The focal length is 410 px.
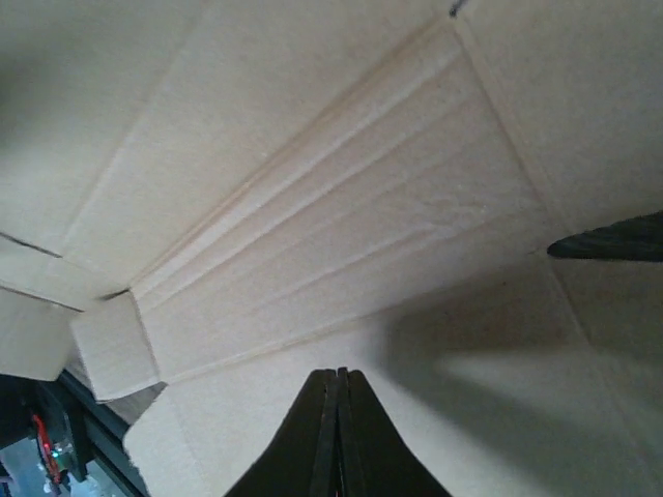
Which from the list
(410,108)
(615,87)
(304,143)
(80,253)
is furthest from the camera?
(80,253)

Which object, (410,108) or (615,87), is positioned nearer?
(615,87)

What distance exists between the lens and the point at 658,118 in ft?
0.206

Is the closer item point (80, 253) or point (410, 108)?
point (410, 108)

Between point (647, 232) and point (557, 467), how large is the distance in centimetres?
5.1

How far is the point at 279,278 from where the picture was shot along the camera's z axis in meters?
0.126

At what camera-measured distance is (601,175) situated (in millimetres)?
69

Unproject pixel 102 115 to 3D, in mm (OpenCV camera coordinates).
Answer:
(-57, -34, 101)

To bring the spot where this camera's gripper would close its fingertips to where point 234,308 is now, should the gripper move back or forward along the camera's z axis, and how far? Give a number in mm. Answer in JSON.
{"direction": "forward", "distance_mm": 49}

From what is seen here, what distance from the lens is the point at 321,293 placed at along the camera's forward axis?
0.116m

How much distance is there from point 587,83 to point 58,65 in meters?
0.106

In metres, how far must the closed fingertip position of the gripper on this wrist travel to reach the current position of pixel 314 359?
0.028

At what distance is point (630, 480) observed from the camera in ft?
0.246

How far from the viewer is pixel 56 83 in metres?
0.092

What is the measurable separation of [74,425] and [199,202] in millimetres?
251

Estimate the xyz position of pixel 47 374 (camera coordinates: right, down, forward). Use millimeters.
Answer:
(-161, 72, 229)

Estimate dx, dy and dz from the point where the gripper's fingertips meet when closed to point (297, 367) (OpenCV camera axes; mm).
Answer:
(-12, 3, 33)

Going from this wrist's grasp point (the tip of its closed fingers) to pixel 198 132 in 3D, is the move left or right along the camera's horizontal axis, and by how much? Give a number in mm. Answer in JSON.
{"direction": "left", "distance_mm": 37}

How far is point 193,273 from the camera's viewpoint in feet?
0.514

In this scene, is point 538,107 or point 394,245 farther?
point 394,245

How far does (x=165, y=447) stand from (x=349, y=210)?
0.565 ft

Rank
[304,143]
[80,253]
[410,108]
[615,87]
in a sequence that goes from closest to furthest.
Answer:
[615,87] < [410,108] < [304,143] < [80,253]

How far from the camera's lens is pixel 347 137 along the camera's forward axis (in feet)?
0.323

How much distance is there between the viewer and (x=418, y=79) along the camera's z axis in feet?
0.277

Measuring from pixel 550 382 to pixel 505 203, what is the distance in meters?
0.037

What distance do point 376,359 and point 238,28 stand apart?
3.36 inches

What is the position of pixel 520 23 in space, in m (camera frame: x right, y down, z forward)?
(0.034, -0.040, 0.071)
